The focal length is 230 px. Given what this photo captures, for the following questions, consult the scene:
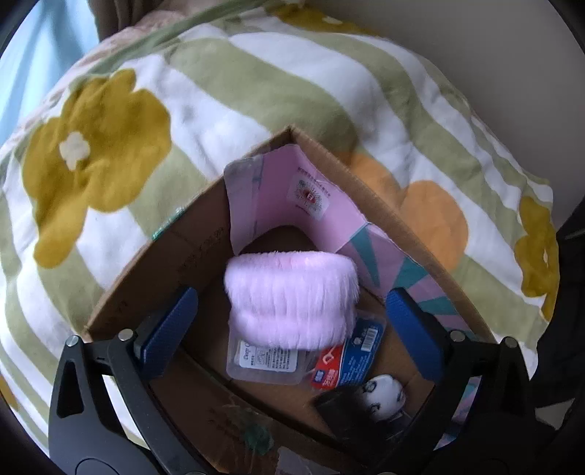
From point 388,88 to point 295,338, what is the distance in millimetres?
274

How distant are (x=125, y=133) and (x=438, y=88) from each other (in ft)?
1.459

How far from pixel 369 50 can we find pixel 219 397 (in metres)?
0.399

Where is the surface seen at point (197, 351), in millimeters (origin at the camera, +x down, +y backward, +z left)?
(108, -157, 80)

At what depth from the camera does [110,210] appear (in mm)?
146

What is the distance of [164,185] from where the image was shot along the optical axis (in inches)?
6.32

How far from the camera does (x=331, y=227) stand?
5.79 inches

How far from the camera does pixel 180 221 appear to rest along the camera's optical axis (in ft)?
0.331

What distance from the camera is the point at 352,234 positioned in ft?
0.426

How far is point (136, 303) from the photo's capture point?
0.103 meters

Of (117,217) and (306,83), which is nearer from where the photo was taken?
(117,217)

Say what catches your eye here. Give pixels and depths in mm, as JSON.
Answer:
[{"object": "pink fluffy roll", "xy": [291, 300], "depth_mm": 109}, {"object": "cardboard box", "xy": [121, 292], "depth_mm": 90}]

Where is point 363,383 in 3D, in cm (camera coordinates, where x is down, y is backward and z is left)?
(13.7, -15.1, -6.1)

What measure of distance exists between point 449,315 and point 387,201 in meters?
0.137

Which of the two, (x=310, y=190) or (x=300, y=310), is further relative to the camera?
(x=310, y=190)

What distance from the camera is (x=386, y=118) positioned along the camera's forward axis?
0.225 meters

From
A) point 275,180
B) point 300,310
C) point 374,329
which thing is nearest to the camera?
point 300,310

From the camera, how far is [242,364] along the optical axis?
136 mm
